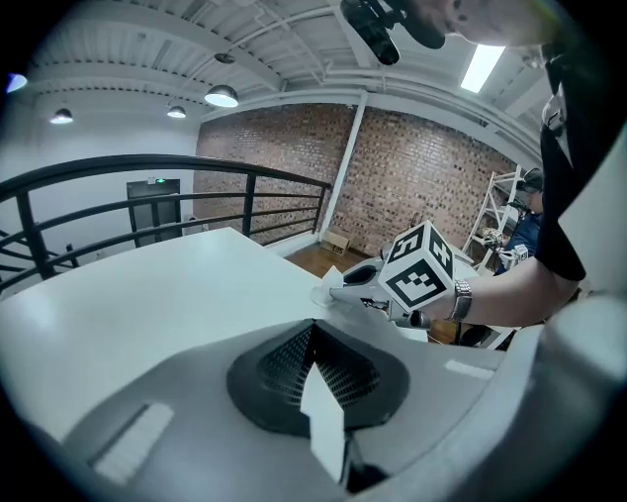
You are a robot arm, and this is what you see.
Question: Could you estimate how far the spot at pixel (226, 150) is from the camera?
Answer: 3418 mm.

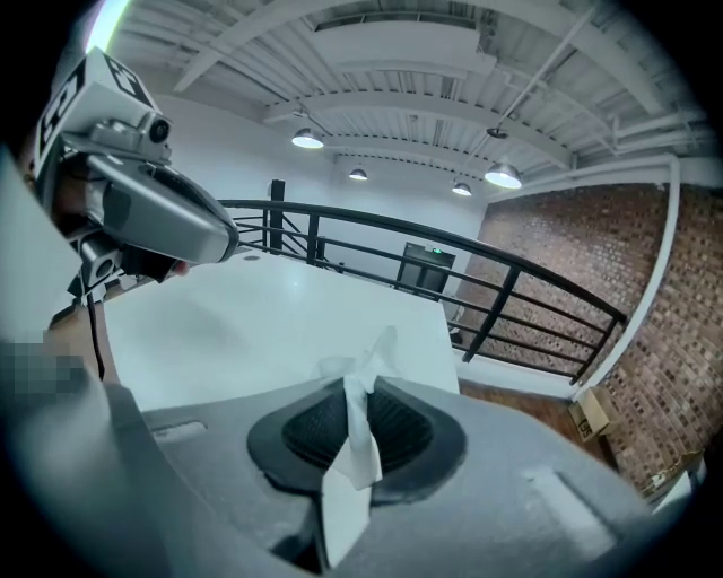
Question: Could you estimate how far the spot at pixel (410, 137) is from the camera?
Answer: 3185 mm.

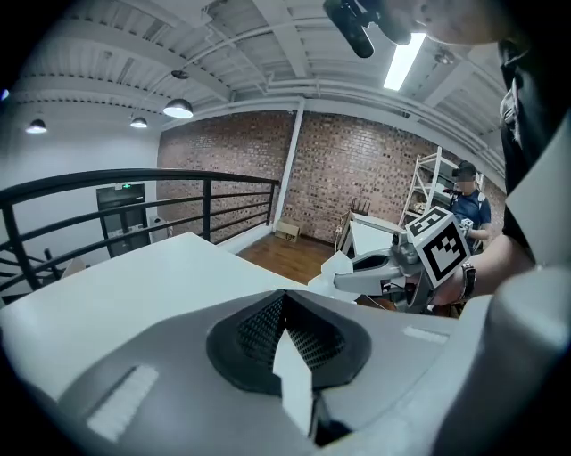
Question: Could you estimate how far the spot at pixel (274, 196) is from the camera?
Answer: 2650 mm.

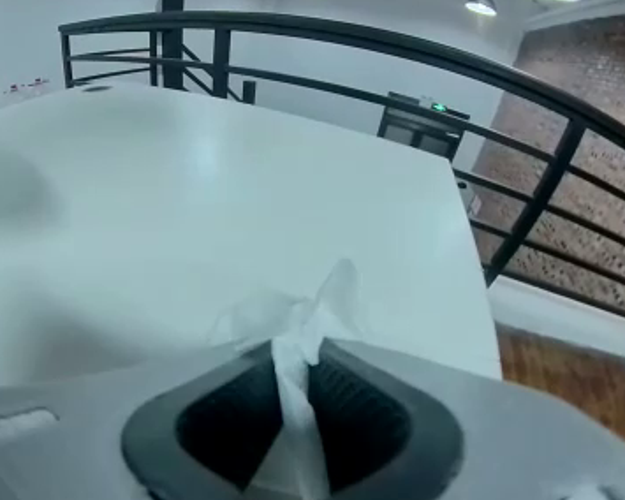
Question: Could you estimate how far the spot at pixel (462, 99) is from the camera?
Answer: 5054 mm.

